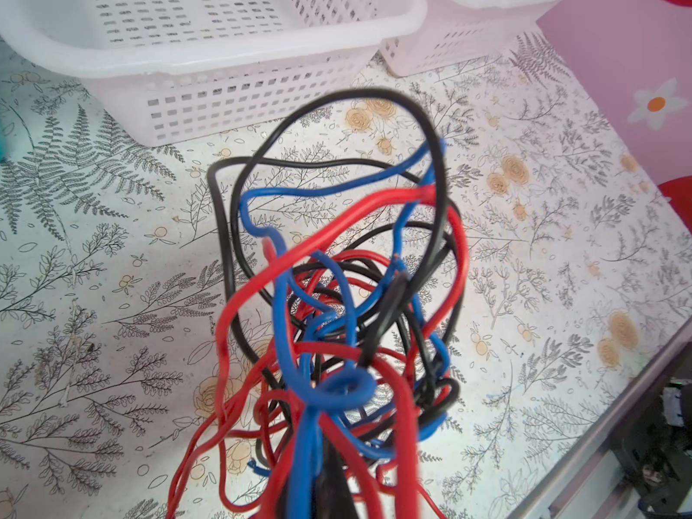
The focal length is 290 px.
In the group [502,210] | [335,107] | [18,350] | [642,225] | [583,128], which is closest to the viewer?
[18,350]

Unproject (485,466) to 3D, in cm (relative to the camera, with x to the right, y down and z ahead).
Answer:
(11.2, 15.7, 24.5)

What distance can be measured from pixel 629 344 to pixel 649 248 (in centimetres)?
14.6

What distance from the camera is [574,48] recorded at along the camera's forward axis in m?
0.553

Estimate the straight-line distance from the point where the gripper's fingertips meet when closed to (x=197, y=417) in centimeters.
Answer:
13.1

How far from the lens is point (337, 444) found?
68 mm

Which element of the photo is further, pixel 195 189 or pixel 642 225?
pixel 642 225

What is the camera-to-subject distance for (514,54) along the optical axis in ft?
1.553

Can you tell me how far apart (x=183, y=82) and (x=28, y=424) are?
212 millimetres

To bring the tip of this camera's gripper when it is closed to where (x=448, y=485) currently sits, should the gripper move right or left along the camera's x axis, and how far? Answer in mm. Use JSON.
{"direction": "right", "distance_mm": 90}

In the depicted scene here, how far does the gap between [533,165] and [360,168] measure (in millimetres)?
241

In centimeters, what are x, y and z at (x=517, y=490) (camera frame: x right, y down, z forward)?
(13.8, 17.6, 24.9)

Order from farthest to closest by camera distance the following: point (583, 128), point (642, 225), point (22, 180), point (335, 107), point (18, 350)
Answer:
1. point (583, 128)
2. point (642, 225)
3. point (335, 107)
4. point (22, 180)
5. point (18, 350)

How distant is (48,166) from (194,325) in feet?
0.516

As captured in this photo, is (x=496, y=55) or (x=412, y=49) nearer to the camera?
(x=412, y=49)

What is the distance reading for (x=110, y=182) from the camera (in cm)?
20.6

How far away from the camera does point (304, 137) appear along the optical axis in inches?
11.27

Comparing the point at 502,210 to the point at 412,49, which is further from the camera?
the point at 502,210

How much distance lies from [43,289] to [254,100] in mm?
194

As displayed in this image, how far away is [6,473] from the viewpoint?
135 millimetres

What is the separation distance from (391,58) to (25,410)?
0.427 metres

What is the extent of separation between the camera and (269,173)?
0.849ft

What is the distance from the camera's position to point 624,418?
31.2 centimetres

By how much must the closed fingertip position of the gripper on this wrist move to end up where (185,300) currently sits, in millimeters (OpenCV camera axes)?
(-106, -27, 108)

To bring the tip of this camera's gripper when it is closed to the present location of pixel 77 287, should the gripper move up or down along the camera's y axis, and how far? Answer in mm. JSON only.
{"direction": "up", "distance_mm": 37}

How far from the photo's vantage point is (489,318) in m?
0.295

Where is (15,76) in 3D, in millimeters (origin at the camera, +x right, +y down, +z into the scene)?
(-261, -136, 204)
